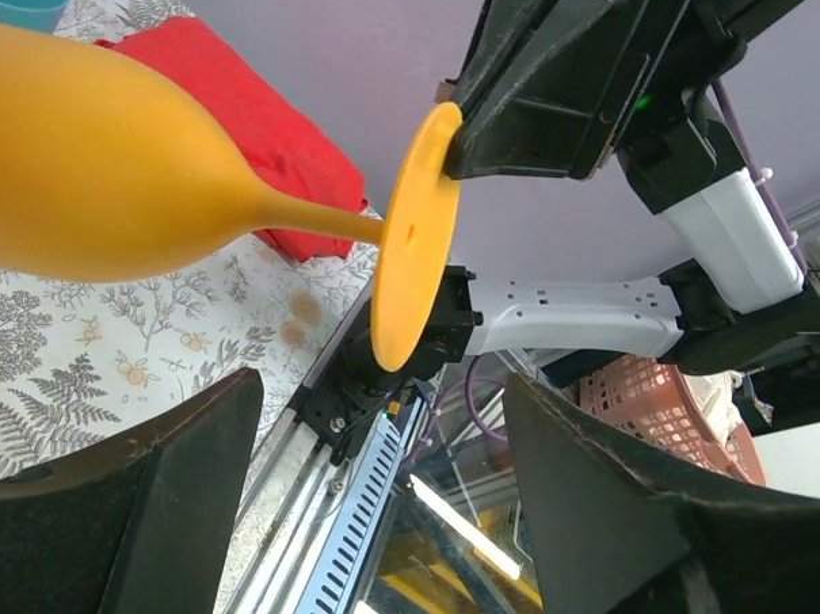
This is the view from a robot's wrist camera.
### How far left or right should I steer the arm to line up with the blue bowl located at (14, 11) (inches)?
7.1 inches to the left.

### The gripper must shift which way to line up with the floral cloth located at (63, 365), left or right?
Left.

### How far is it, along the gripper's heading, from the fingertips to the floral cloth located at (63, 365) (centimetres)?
12.1 centimetres.

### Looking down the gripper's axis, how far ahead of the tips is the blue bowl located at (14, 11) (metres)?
0.198 metres.

